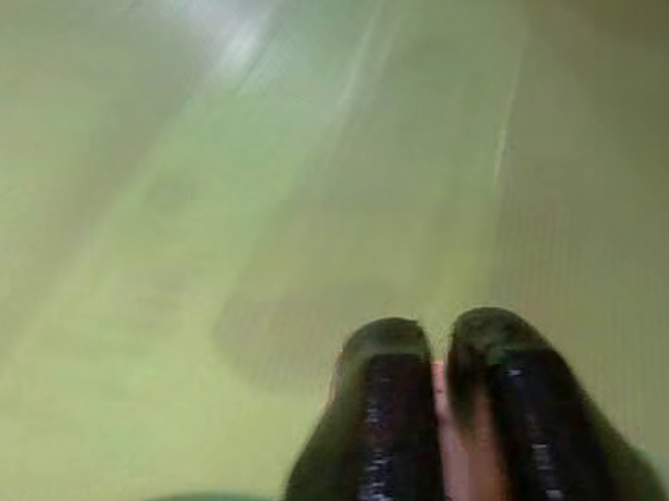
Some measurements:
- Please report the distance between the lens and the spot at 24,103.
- About 28.0 centimetres.
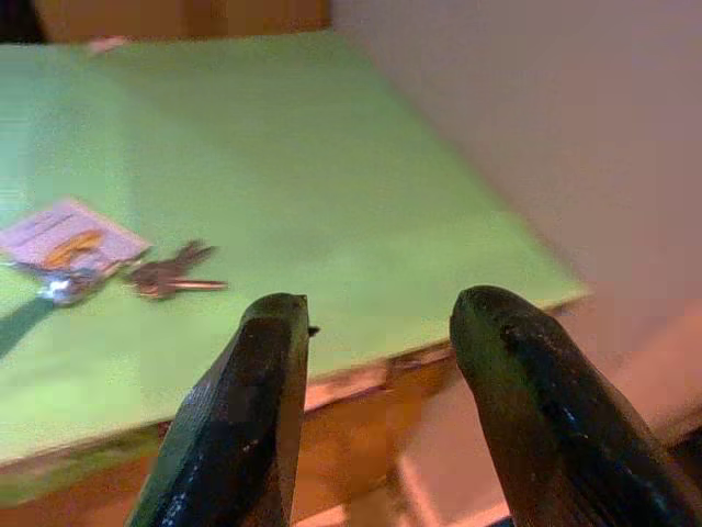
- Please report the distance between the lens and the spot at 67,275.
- About 26.4 centimetres.
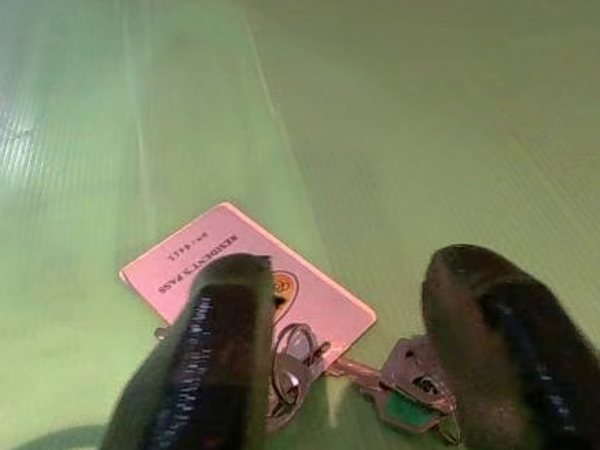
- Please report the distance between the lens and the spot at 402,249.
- About 22.0 centimetres.
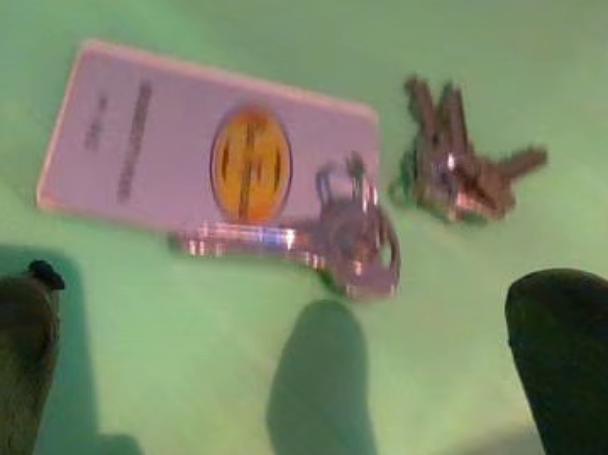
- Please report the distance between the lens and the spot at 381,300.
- About 18.2 centimetres.
